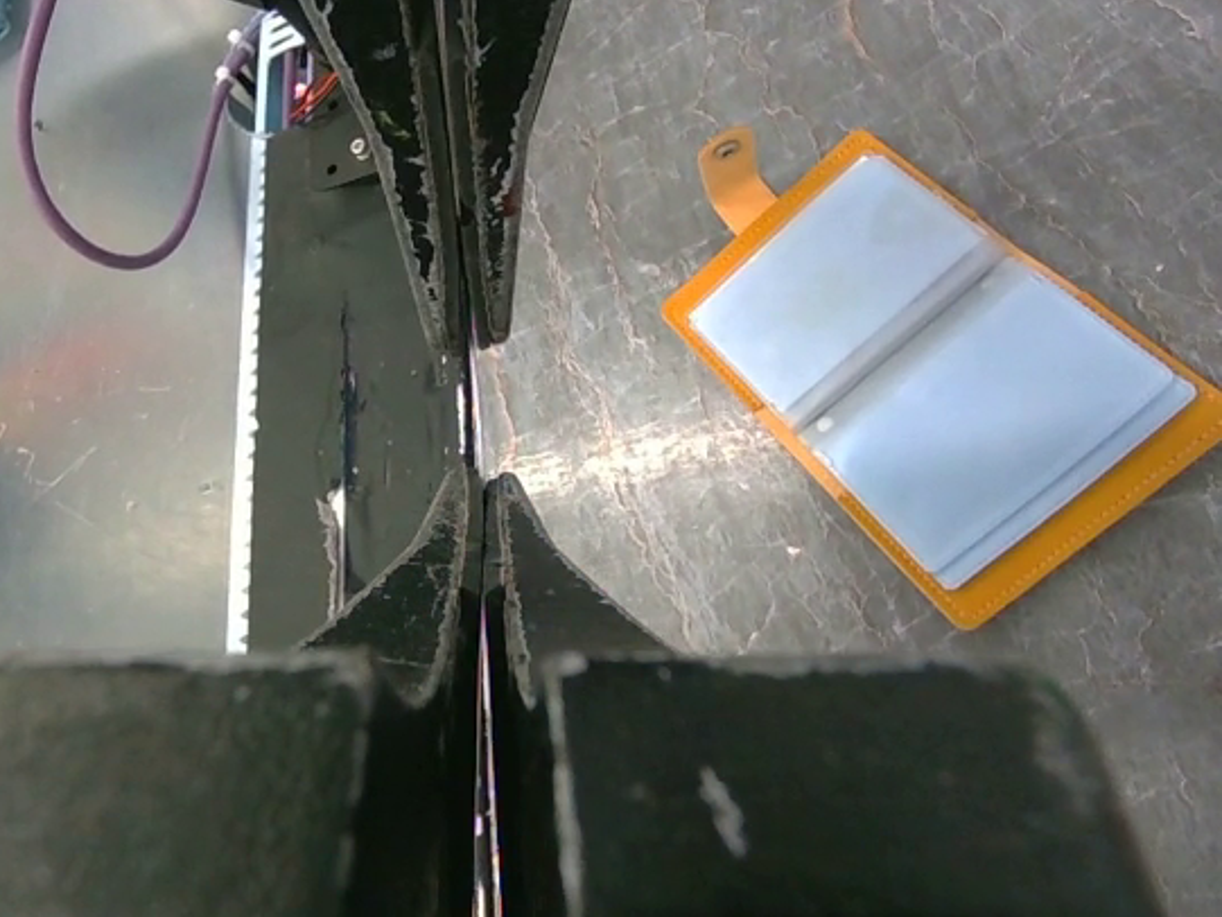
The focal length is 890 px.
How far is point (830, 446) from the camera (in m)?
0.307
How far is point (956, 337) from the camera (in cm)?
29.8
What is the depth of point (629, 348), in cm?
36.2
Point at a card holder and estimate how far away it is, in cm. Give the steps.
Pixel: (979, 412)
Endpoints: (786, 195), (1105, 527)
Span in pixels = sqrt((1105 - 786)**2 + (527 - 195)**2) = 460 px
Real span ~ 15.7 cm
Depth = focal length * real span / span in pixels = 890 * 15.7 / 460 = 30.4 cm
